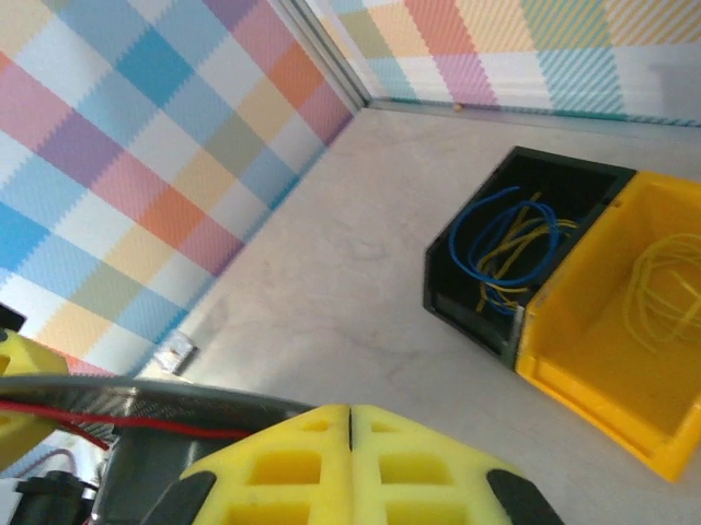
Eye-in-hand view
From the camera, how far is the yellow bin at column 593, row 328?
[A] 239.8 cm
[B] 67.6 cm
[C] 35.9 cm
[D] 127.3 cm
[C]
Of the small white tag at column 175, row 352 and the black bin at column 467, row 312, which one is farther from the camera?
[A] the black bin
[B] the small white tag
[B]
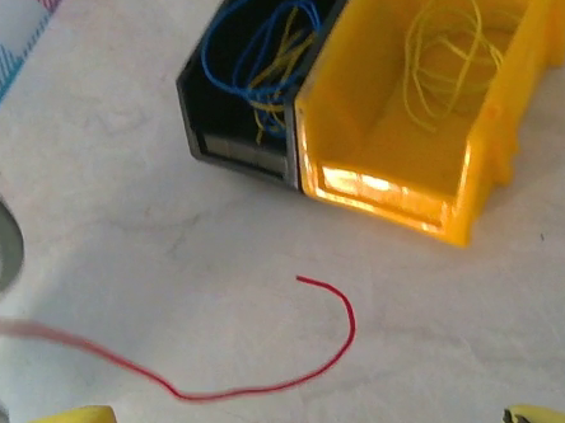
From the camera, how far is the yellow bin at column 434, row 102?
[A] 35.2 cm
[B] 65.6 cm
[A]
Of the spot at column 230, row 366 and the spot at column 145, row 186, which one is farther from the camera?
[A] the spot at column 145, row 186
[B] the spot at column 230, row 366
[A]
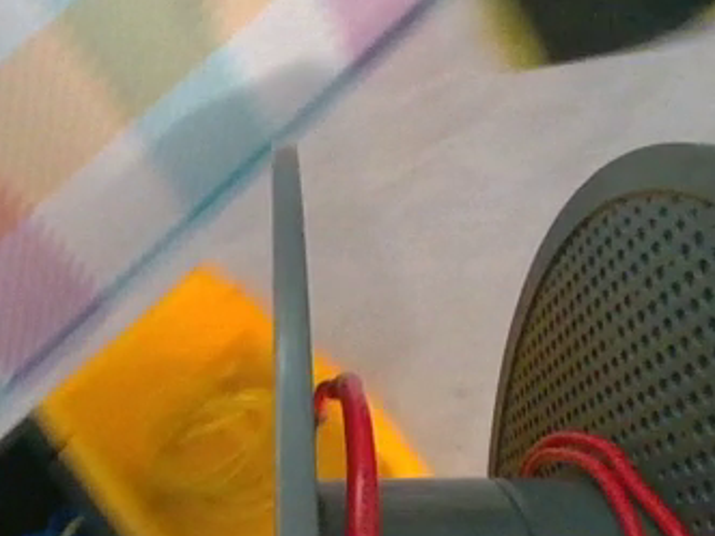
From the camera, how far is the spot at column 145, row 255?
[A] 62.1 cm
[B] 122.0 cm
[A]
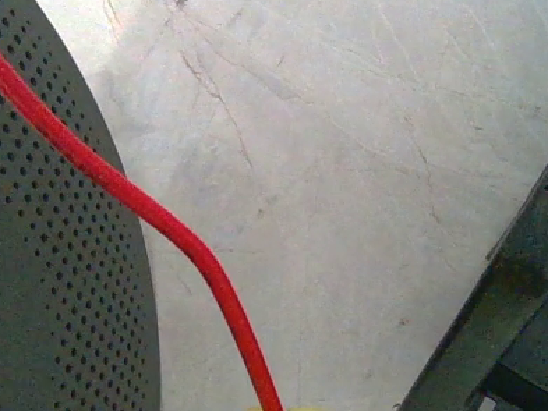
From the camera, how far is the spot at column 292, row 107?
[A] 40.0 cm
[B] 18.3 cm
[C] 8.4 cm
[B]
